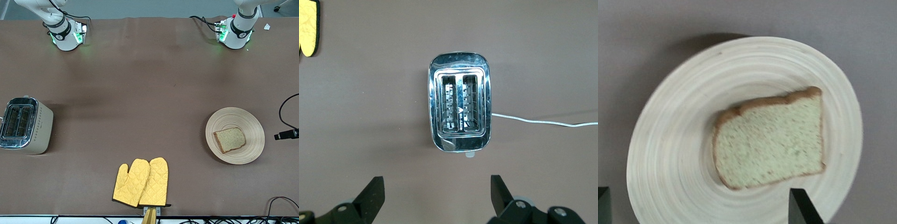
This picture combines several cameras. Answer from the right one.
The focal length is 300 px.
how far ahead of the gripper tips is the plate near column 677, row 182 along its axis 19.3 centimeters
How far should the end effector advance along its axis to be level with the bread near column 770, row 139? 20.4 centimeters
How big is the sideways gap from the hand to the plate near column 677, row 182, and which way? 3.9 centimeters left
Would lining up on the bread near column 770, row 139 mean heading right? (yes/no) yes
